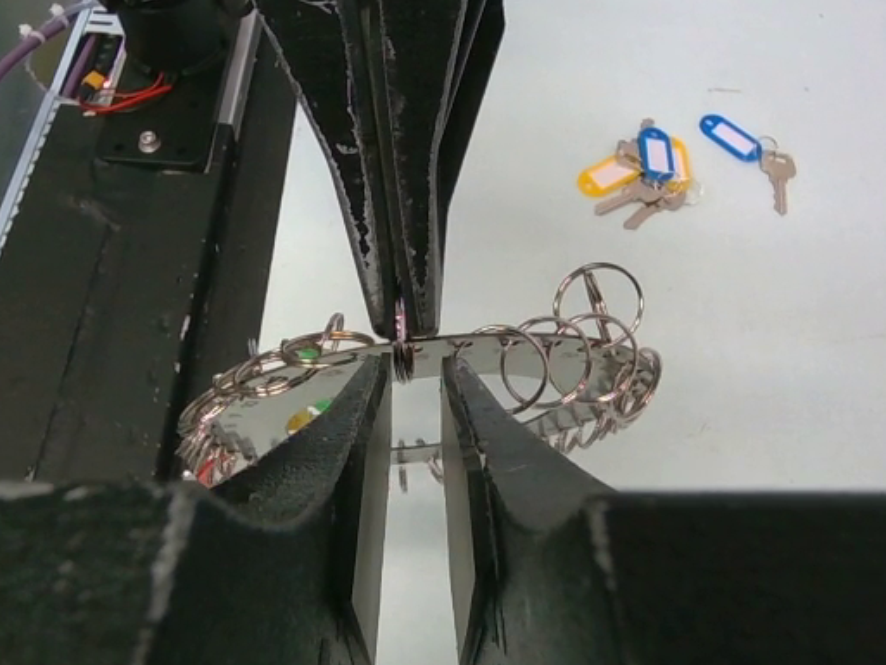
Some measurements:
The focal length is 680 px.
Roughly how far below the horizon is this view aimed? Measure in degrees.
65
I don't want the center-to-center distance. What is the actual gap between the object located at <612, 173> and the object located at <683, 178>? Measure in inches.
0.8
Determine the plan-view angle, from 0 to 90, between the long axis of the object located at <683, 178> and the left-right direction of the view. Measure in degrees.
74
